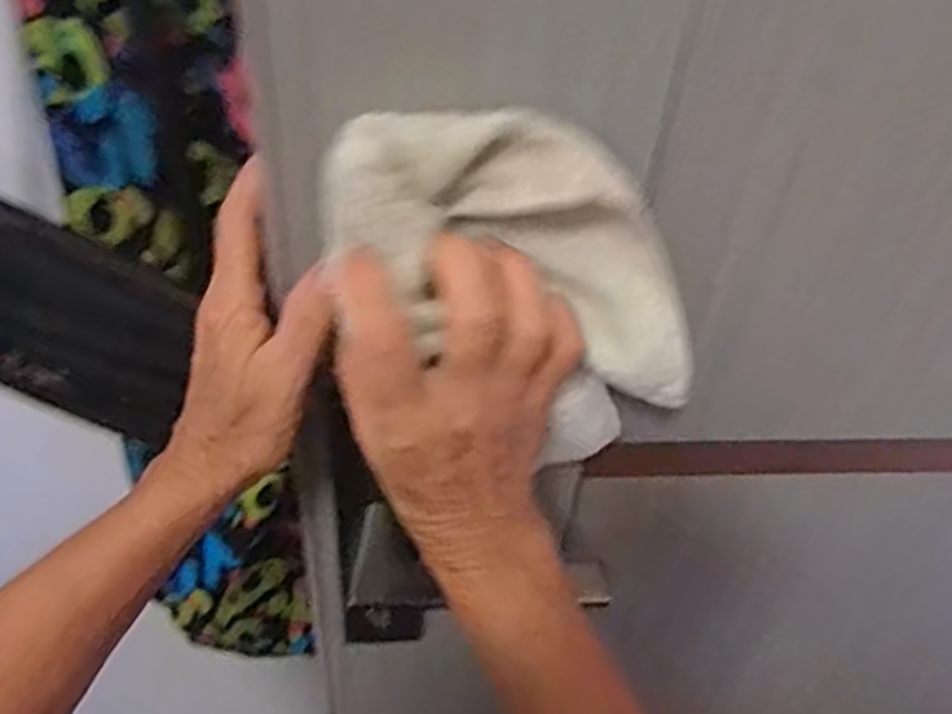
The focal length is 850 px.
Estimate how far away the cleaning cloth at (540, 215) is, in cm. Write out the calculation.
Opposite edges: (368, 112), (679, 409)
Physical span: about 17.3 cm
Span in the image = sqrt((679 - 368)^2 + (409 - 112)^2) = 430 px
Depth = focal length * physical span / span in the image = 850 * 17.3 / 430 = 34.2 cm
